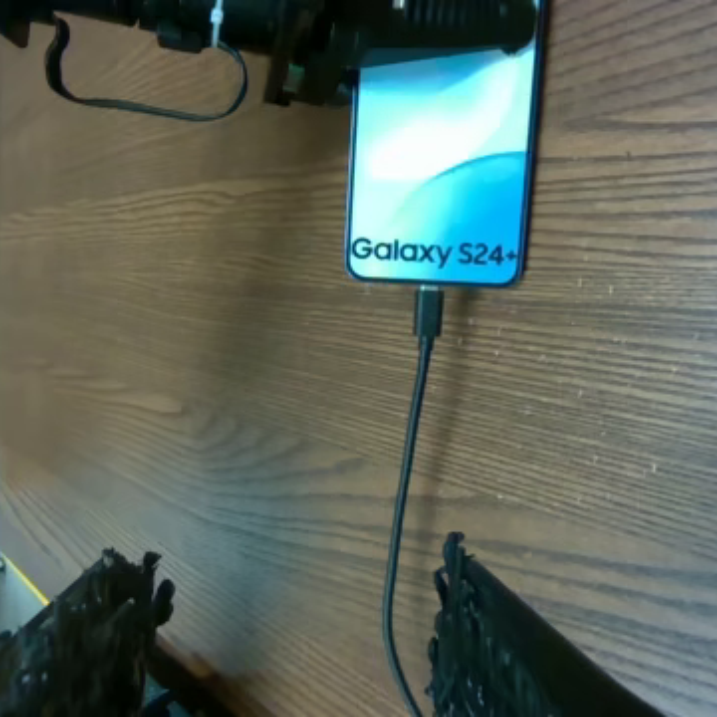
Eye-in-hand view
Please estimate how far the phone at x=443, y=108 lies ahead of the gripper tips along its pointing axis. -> The forward offset of the phone at x=443, y=108 from the gripper's fingertips along the approach axis is 229 millimetres.
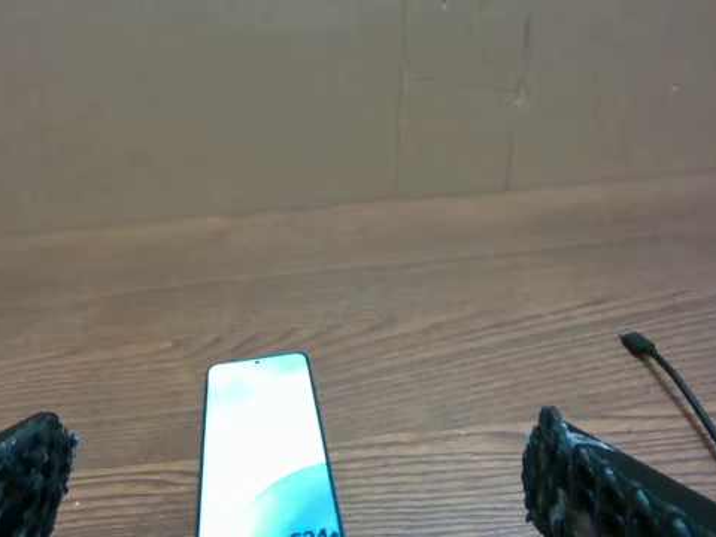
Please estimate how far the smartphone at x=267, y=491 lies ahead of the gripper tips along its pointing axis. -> The forward offset of the smartphone at x=267, y=491 from the gripper's fingertips along the approach axis is 115 millimetres.
